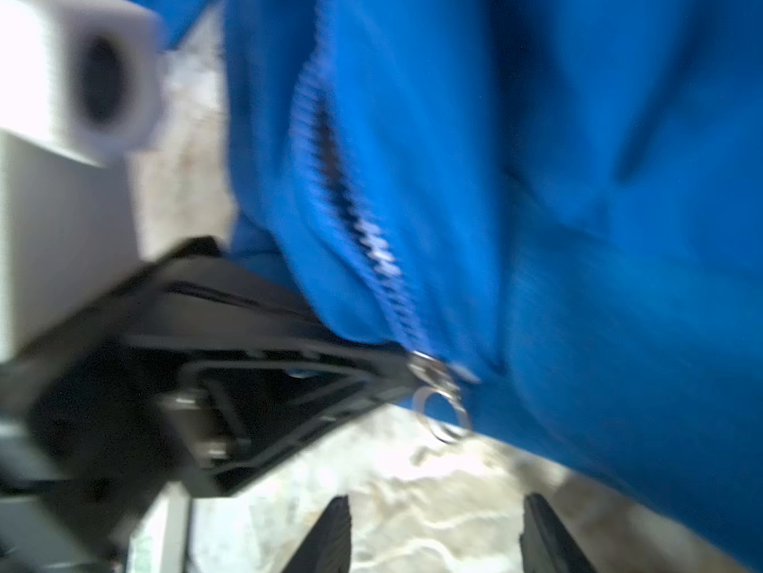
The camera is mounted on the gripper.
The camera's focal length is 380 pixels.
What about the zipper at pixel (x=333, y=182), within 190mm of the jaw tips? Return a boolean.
True
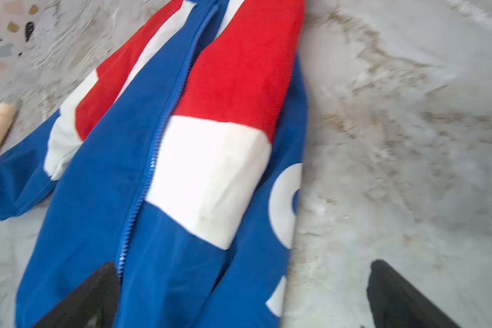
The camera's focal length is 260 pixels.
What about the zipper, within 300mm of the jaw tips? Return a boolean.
True
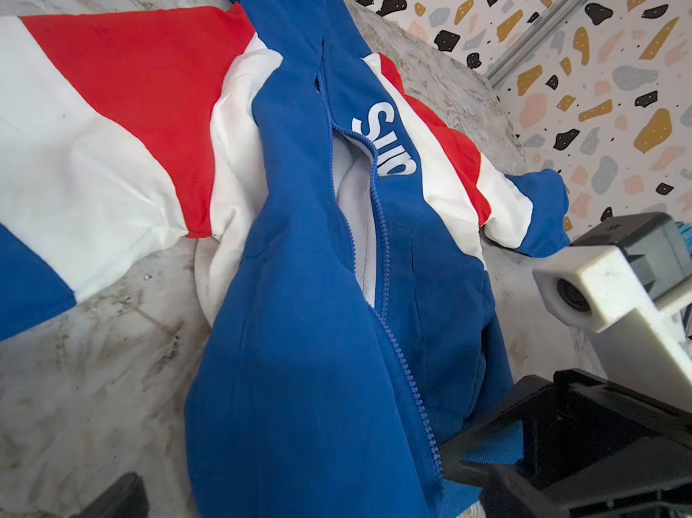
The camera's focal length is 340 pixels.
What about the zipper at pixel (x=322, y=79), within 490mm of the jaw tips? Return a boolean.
True
